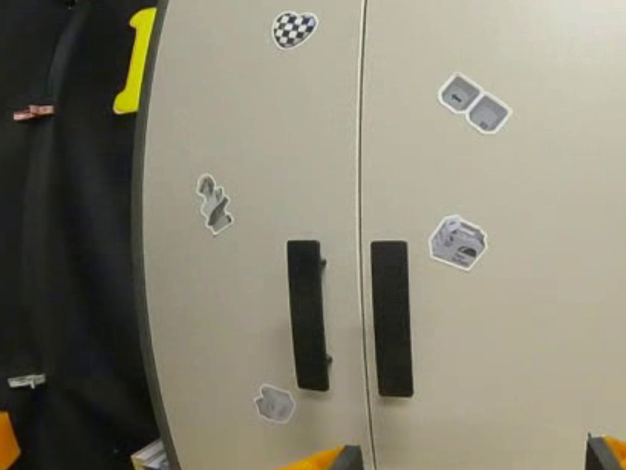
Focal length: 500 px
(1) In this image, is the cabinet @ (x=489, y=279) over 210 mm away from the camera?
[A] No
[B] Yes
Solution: [B] Yes
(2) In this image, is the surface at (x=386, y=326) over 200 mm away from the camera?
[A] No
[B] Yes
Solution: [B] Yes
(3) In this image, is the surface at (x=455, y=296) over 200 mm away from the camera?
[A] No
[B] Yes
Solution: [B] Yes
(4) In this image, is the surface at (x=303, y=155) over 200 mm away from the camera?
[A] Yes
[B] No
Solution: [A] Yes
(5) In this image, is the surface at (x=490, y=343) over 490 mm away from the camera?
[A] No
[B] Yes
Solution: [A] No
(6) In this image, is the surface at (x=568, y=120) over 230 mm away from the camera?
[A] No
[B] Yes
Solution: [B] Yes
